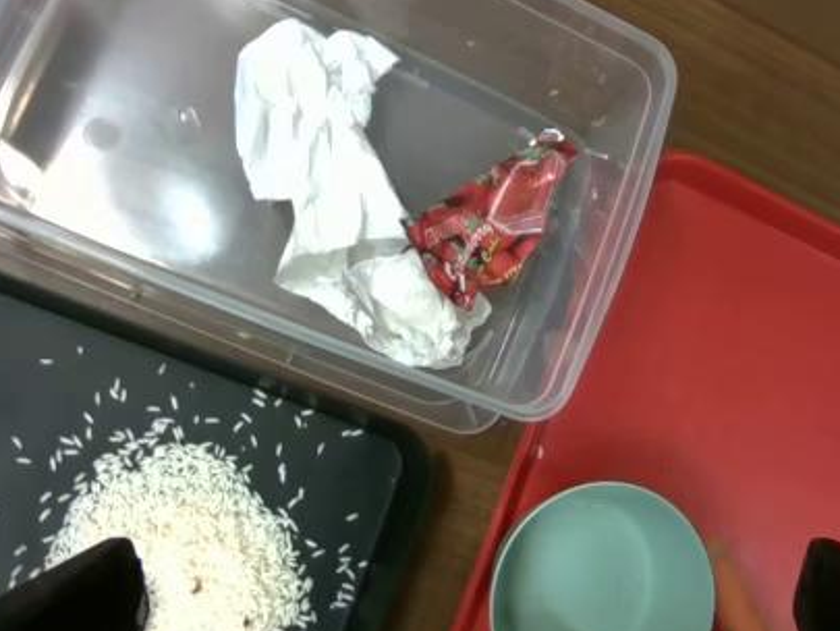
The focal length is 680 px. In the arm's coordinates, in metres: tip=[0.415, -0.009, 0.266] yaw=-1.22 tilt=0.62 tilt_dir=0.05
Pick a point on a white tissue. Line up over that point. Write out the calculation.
White tissue: at (305, 75)
Spot straight below the gripper: (366, 461)
Offset right in the image: about -0.039 m
Offset up in the image: about 0.191 m
Image right, in the arm's axes = (cos(yaw), sin(yaw)) = (cos(-1.22), sin(-1.22)) = (0.344, -0.939)
Image up, in the arm's axes = (-sin(yaw), cos(yaw)) = (0.939, 0.344)
Move = offset right * image right + offset up * image up = -0.039 * (0.344, -0.939) + 0.191 * (0.939, 0.344) = (0.166, 0.102) m
New position = tip + move = (0.415, -0.009) + (0.166, 0.102) = (0.581, 0.093) m
Distance to move = sqrt(0.166^2 + 0.102^2) = 0.195 m
Lined up already (within 0.02 m)? 0.195 >= 0.02, so no
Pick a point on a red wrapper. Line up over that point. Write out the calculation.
Red wrapper: at (471, 237)
Spot straight below the gripper: (366, 461)
Offset right in the image: about 0.050 m
Offset up in the image: about 0.118 m
Image right, in the arm's axes = (cos(yaw), sin(yaw)) = (cos(-1.22), sin(-1.22)) = (0.344, -0.939)
Image up, in the arm's axes = (-sin(yaw), cos(yaw)) = (0.939, 0.344)
Move = offset right * image right + offset up * image up = 0.050 * (0.344, -0.939) + 0.118 * (0.939, 0.344) = (0.128, -0.006) m
New position = tip + move = (0.415, -0.009) + (0.128, -0.006) = (0.543, -0.015) m
Distance to move = sqrt(0.128^2 + (-0.006)^2) = 0.128 m
Lined up already (within 0.02 m)? 0.128 >= 0.02, so no
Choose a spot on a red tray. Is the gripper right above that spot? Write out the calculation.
Red tray: at (795, 385)
Spot straight below the gripper: (366, 461)
Offset right in the image: about 0.265 m
Offset up in the image: about 0.048 m
Image right, in the arm's axes = (cos(yaw), sin(yaw)) = (cos(-1.22), sin(-1.22)) = (0.344, -0.939)
Image up, in the arm's axes = (-sin(yaw), cos(yaw)) = (0.939, 0.344)
Move = offset right * image right + offset up * image up = 0.265 * (0.344, -0.939) + 0.048 * (0.939, 0.344) = (0.136, -0.232) m
New position = tip + move = (0.415, -0.009) + (0.136, -0.232) = (0.551, -0.241) m
Distance to move = sqrt(0.136^2 + (-0.232)^2) = 0.269 m
Lined up (within 0.02 m)? 0.269 >= 0.02, so no
